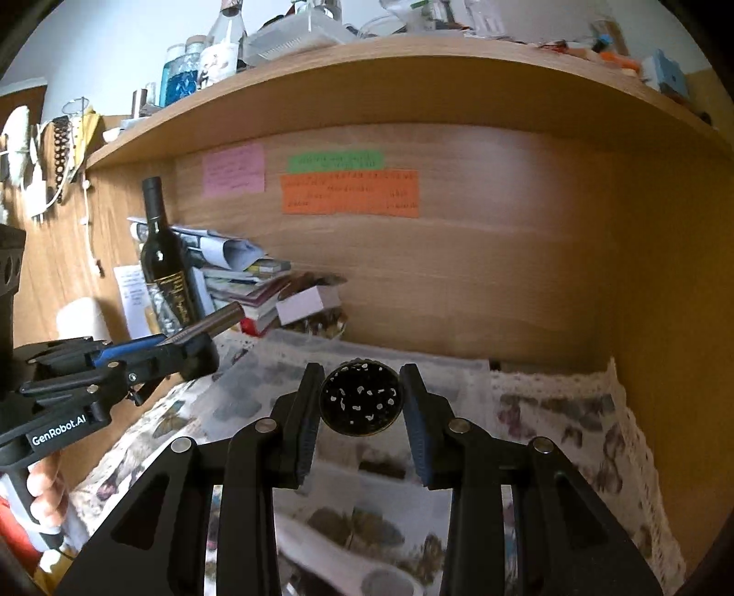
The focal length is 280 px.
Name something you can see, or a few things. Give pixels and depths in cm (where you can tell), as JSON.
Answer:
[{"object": "butterfly cloth", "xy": [574, 422], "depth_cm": 24.9}, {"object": "box", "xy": [368, 371], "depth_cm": 10.5}, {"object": "cylinder", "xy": [216, 319], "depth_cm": 18.3}, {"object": "white magnifier", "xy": [348, 568]}, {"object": "shelf overhead", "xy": [412, 78], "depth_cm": 15.1}]

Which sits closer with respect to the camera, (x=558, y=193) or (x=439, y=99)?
(x=439, y=99)

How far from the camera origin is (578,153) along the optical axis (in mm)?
246

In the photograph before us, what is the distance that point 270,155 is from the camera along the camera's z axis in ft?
1.23

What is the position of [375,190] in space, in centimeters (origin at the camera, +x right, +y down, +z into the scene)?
(2.2, -15.3, 35.8)

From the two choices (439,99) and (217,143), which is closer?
(439,99)

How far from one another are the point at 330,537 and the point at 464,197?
1.294 ft

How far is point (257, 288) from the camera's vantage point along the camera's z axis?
34.9cm

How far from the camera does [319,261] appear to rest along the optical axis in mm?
427

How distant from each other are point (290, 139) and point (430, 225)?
0.24m

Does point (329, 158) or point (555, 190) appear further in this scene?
point (329, 158)

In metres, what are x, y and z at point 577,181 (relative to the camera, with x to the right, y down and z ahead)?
(0.285, -0.160, 0.263)

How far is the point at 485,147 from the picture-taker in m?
0.29

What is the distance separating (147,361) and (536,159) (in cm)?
43.0

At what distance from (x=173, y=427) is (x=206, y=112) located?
0.34 meters

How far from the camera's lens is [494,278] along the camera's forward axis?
0.36 m

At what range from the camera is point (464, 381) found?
1.123 ft

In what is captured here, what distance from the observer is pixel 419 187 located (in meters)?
0.34
